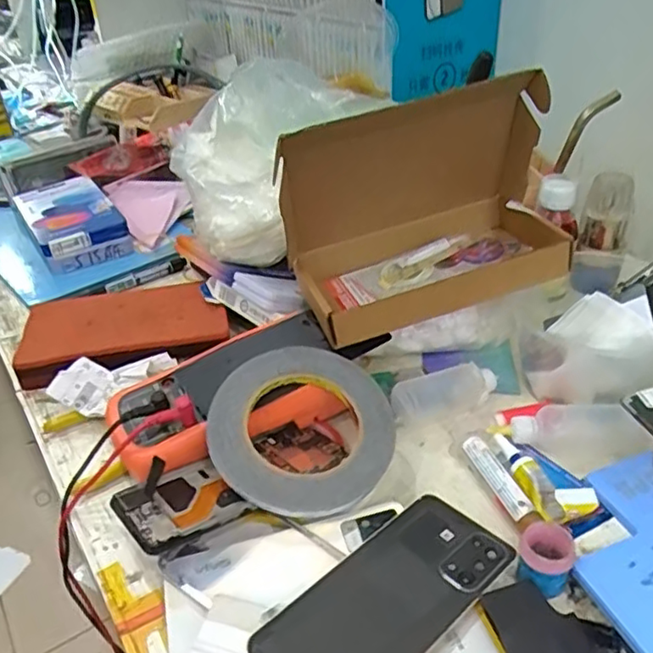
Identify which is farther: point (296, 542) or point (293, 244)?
point (293, 244)

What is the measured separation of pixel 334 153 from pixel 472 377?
0.668 feet

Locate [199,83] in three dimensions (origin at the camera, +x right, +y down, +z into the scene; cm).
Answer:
(-21.0, -40.3, 105.1)

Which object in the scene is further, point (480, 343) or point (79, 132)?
point (79, 132)

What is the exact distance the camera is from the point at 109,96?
105.5cm

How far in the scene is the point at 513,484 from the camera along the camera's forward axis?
420 mm

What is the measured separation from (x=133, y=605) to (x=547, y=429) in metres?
0.303

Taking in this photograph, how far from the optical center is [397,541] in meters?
0.390

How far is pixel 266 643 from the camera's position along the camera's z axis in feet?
1.108

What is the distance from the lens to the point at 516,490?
0.416 m

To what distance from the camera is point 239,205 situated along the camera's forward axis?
22.88 inches

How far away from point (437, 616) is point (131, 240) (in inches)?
23.19

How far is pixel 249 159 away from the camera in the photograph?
2.065 feet

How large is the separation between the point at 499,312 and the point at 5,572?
125.7 centimetres

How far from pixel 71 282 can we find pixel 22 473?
3.355 ft

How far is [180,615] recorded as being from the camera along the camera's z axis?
36.7cm

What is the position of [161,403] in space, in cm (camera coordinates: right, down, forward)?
(-11.4, 5.3, 43.9)

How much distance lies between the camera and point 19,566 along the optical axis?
1.358 metres

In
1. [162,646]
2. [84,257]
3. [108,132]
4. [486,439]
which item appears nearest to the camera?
[162,646]

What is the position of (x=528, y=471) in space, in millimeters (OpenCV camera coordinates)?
(139, 100, 436)

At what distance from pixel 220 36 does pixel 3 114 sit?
0.479m

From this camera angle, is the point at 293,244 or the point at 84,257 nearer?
the point at 293,244

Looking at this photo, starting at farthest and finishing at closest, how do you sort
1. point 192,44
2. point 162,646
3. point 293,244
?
point 192,44 → point 293,244 → point 162,646
